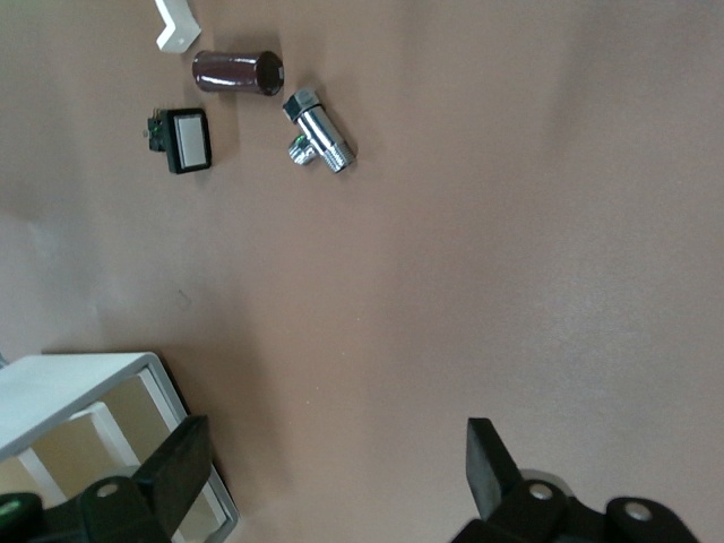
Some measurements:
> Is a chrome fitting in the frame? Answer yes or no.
yes
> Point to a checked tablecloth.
not in view
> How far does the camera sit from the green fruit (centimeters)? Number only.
green fruit not visible
